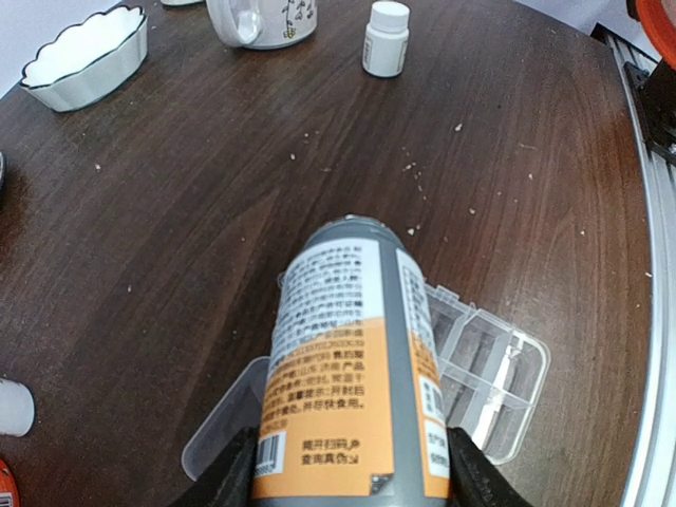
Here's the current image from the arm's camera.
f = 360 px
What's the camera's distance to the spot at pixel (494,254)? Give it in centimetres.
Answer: 20 centimetres
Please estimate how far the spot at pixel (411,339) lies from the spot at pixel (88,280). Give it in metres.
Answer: 0.20 metres
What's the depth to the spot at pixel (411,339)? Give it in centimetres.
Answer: 9 centimetres
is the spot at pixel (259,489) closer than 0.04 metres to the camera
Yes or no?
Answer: no
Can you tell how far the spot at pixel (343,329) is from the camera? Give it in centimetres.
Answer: 9 centimetres
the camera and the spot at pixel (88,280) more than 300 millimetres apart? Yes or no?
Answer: no
